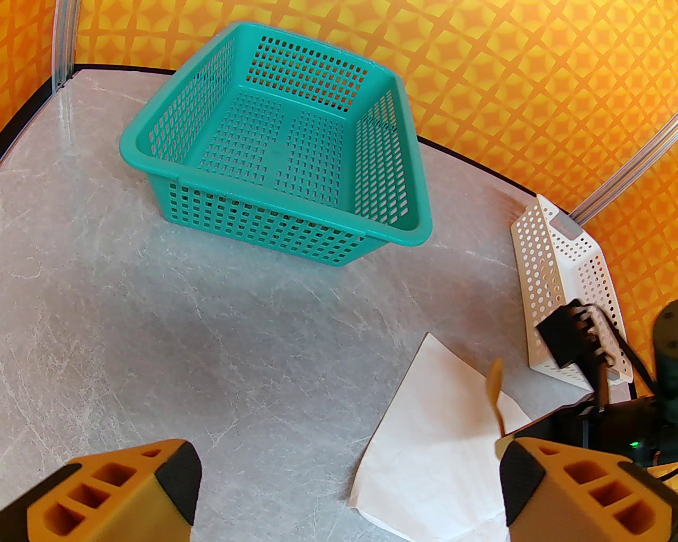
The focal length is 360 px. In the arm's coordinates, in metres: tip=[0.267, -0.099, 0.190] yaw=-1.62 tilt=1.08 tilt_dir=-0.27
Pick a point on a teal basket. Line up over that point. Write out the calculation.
Teal basket: pixel (278, 139)
Where the gripper would land: (232, 463)
Error right in the image ≈ 0.007 m
Error up in the image ≈ 0.373 m
Image right, in the arm's axes = (cos(yaw), sin(yaw)) = (cos(-1.62), sin(-1.62)) = (-0.049, -0.999)
Image up, in the arm's axes = (-sin(yaw), cos(yaw)) = (0.999, -0.049)
Move = error right × image right + error up × image up = 0.007 × (-0.049, -0.999) + 0.373 × (0.999, -0.049) = (0.372, -0.025) m
Goal = tip + move = (0.267, -0.099) + (0.372, -0.025) = (0.639, -0.124) m
Distance to move = √(0.372² + (-0.025)²) = 0.373 m
Lined up to begin with (within 0.02 m)? 0.373 ≥ 0.02, so no
